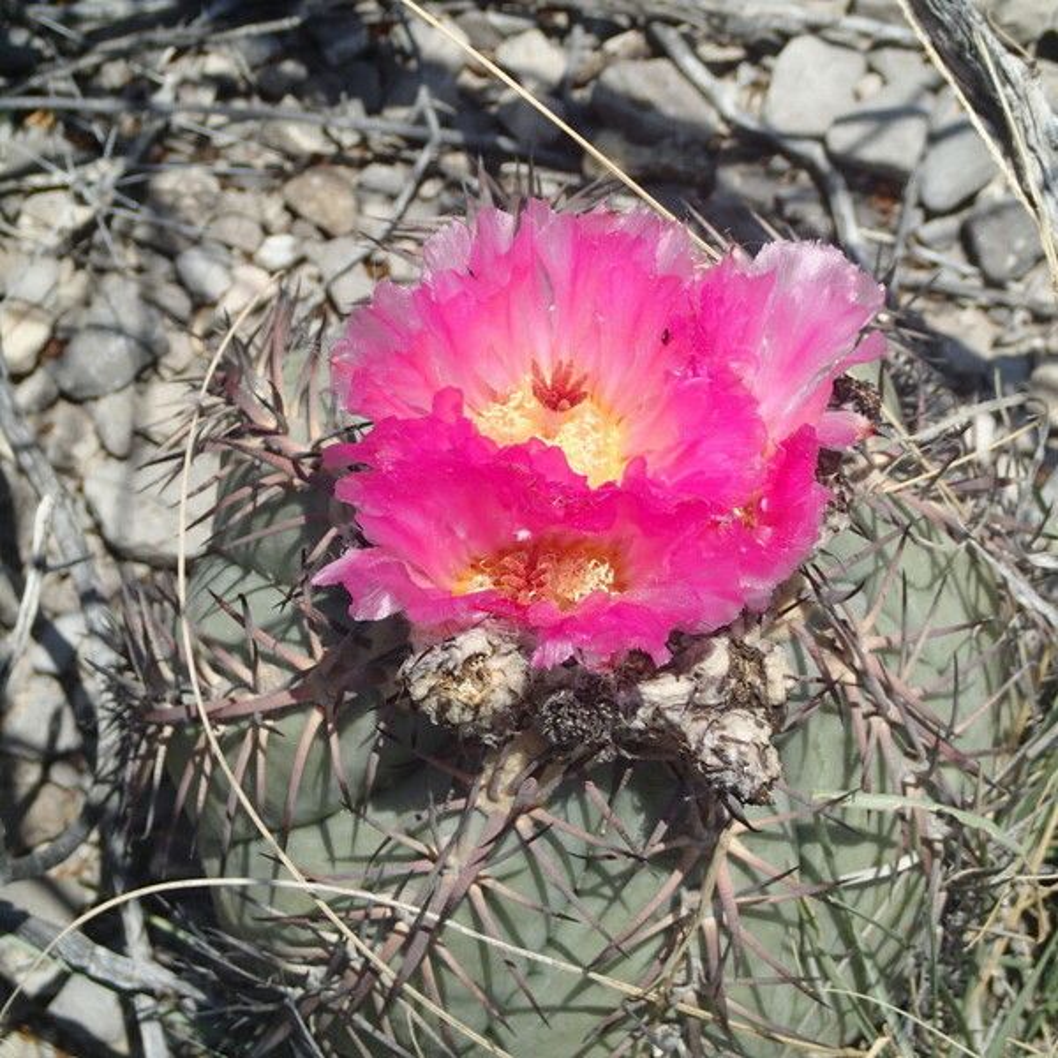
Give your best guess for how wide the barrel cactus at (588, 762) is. about 16.9 centimetres
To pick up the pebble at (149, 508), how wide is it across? about 3.4 centimetres
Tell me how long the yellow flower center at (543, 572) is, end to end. about 2.9 centimetres
